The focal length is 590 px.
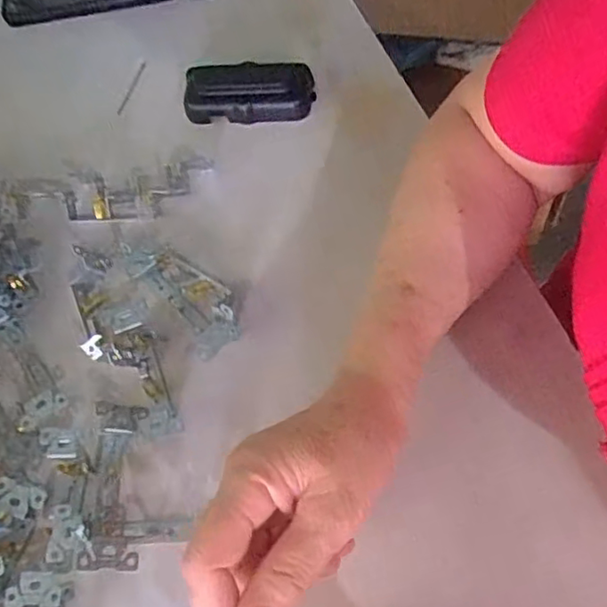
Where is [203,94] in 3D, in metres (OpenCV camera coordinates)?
(-0.082, -0.174, 0.524)

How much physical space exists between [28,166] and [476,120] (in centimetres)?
37.0

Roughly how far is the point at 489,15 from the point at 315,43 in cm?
108.4

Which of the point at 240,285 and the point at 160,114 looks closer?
the point at 240,285

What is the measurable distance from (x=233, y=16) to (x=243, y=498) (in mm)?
501

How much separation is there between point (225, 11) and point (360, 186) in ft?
0.821

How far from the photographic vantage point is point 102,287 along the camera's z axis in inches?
18.52

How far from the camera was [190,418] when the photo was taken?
1.324 ft

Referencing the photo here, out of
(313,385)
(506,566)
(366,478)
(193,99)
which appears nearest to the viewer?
(366,478)

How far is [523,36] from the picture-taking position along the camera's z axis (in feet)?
1.142

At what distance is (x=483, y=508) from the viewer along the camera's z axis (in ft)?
1.144

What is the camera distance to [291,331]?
42.6 cm

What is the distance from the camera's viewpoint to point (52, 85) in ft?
2.068

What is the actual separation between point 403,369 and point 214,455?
0.498ft

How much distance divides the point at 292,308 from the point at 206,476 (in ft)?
0.436

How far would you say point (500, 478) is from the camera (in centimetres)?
35.4

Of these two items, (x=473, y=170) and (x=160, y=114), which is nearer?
(x=473, y=170)

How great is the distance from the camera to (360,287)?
1.423ft

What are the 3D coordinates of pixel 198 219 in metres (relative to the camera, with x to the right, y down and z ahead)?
(-0.083, -0.066, 0.492)

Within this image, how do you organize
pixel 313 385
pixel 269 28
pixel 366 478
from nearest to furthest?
pixel 366 478
pixel 313 385
pixel 269 28

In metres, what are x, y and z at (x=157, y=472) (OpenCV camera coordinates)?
(-0.094, 0.111, 0.392)

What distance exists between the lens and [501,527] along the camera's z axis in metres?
0.342

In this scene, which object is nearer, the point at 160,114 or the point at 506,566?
the point at 506,566
